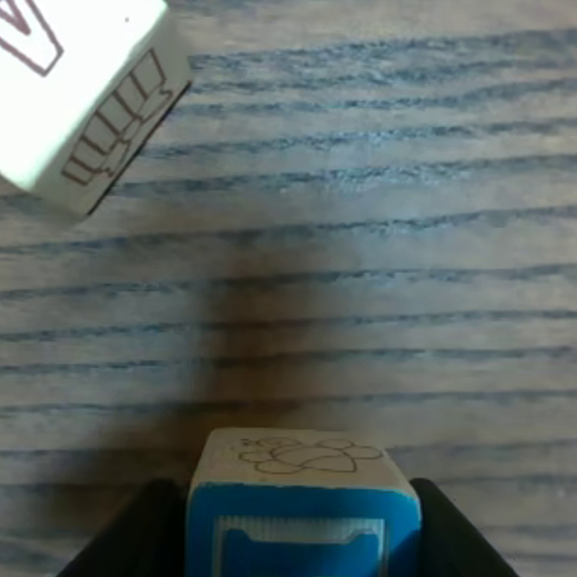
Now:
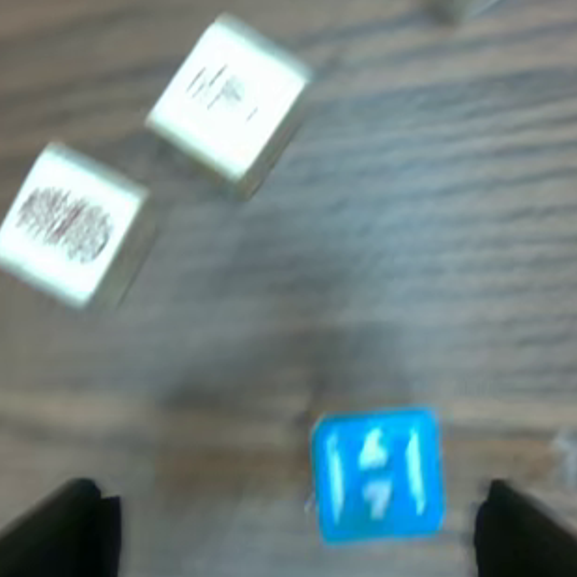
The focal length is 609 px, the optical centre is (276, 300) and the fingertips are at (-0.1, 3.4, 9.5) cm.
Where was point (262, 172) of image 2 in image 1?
[111, 162]
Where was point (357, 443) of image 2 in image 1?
out of view
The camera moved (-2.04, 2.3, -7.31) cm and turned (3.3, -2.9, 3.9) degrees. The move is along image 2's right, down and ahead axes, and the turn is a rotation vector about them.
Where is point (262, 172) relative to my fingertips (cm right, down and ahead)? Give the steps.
Same point in image 1: (111, 162)
Lens distortion: small
Without the rotation = (111, 162) rotated by (-3.3, 2.9, -3.9) degrees = (138, 210)
Shift in x = 138 - 262 = -124 px
Pixels from centre = 138 - 276 = -138 px
Depth = (focal length * move right - pixels from centre * move ahead) / shift = (609 * (-2.04) - (-138) * (-7.31)) / (-124) = (-1242.36 - 1008.78) / (-124) = -2251.14 / (-124) = 18.2 cm
Right of the camera = (x - centre x) * depth / focal length = (262 - 276) * 18.2 / 609 = -0.4 cm
Down from the camera = (y - centre y) * depth / focal length = (172 - 300) * 18.2 / 609 = -3.8 cm
Offset = (right, down, depth) - fingertips = (-0.4, -3.8, 18.2) - (-0.1, 3.4, 9.5) = (-0.3, -7.2, 8.7) cm
Between the fingers? no
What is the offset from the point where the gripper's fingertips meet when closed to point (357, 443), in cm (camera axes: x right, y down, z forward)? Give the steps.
Same point in image 1: out of view, so can't triangulate
Depth by eye ~ 14.7 cm
Right of the camera = (x - centre x) * depth / focal length = (357 - 276) * 14.7 / 609 = 2.0 cm
Down from the camera = (y - centre y) * depth / focal length = (443 - 300) * 14.7 / 609 = 3.5 cm
Offset = (right, down, depth) - fingertips = (2.0, 3.5, 14.7) - (-0.1, 3.4, 9.5) = (2.1, 0.1, 5.2) cm
Between the fingers? no
